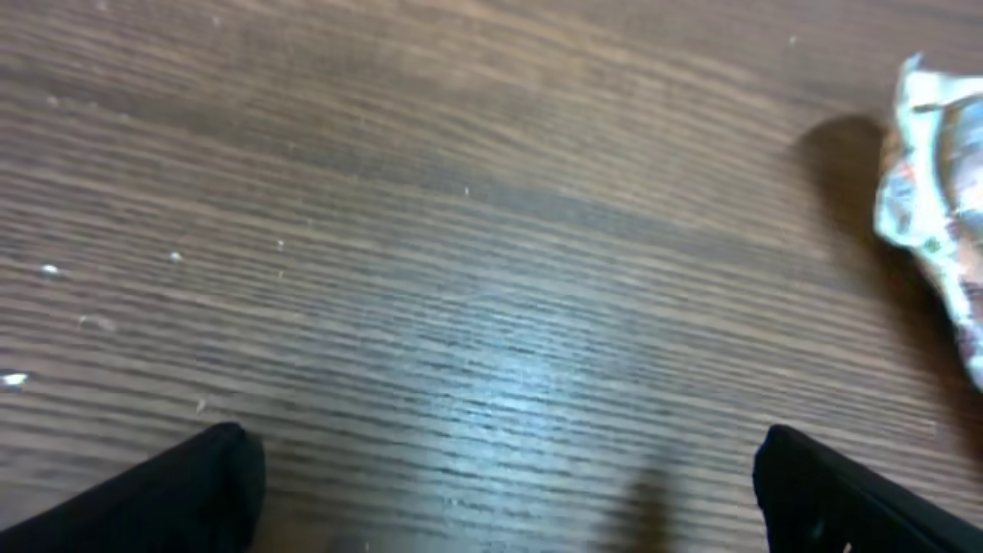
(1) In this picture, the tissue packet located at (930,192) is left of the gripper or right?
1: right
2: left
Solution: 1
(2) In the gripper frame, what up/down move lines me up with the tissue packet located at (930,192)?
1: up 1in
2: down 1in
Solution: 1
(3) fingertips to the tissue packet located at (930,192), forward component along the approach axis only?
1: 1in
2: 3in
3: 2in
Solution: 2
